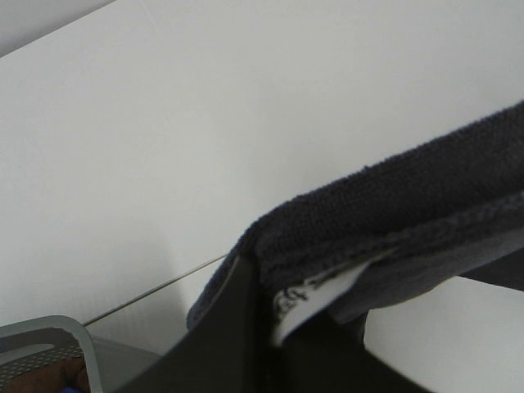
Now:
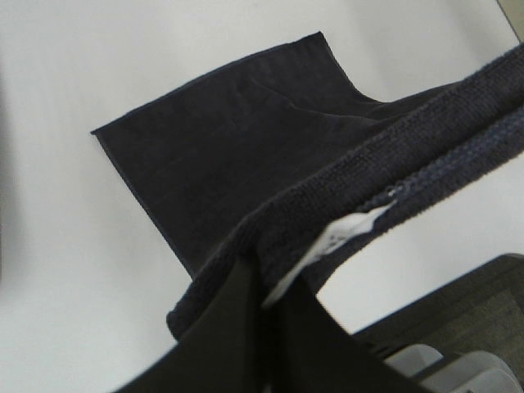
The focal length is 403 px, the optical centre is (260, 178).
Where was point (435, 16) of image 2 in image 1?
out of view
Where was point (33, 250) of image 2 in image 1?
out of view
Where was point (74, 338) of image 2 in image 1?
out of view
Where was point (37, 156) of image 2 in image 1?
out of view
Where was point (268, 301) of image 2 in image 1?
on the gripper
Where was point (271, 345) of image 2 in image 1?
on the gripper
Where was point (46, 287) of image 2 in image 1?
out of view
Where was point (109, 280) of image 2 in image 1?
out of view
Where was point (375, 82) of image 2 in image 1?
out of view
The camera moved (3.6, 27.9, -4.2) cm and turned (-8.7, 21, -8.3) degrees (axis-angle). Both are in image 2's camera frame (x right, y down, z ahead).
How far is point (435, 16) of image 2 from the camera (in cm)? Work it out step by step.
Same point in image 1: out of view, so can't triangulate
Estimated depth ≈ 60.4 cm
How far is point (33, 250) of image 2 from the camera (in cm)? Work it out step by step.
Same point in image 1: out of view, so can't triangulate
Estimated depth ≈ 41.5 cm
